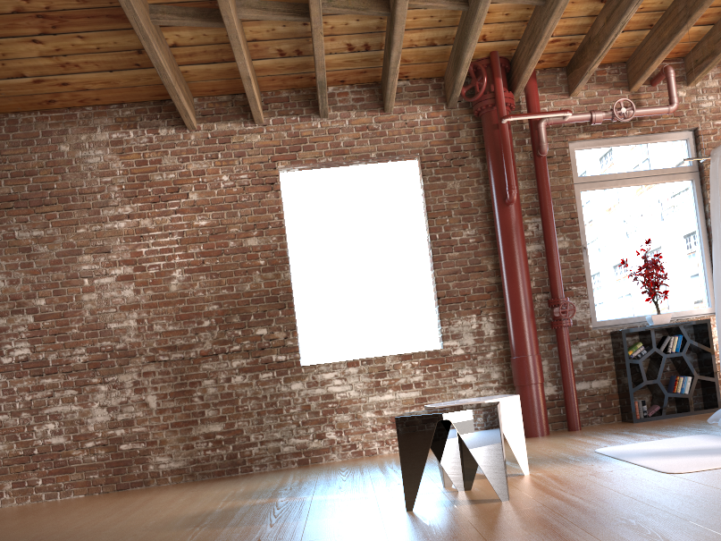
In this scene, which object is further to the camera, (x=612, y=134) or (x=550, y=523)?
(x=612, y=134)

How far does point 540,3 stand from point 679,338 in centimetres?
314

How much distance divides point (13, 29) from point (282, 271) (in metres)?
2.71

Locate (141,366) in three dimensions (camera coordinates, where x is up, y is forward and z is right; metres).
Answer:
(-0.84, 7.03, -1.90)

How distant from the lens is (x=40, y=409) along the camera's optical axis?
697 cm

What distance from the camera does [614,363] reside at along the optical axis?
23.4 ft

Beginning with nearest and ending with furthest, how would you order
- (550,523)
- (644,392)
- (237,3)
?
1. (550,523)
2. (237,3)
3. (644,392)

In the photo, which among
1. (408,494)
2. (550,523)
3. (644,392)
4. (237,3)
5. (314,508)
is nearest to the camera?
(550,523)

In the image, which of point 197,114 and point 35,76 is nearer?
point 35,76

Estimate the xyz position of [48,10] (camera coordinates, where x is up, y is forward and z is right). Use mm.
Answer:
(1748, 5761, -2108)

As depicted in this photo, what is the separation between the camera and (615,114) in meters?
6.95

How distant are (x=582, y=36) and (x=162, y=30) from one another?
346cm

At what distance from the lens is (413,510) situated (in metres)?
3.96

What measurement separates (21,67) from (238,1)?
1.92 metres

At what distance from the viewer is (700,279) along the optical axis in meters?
7.34

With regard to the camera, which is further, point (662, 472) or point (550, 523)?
point (662, 472)

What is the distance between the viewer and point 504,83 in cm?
715

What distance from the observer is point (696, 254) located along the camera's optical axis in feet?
24.2

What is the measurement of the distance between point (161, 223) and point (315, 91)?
1.82m

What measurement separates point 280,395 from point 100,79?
301cm

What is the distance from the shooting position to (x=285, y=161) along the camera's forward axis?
732cm

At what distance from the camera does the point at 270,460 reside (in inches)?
273

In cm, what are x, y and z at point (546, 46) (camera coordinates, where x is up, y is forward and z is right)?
(196, 701, 163)
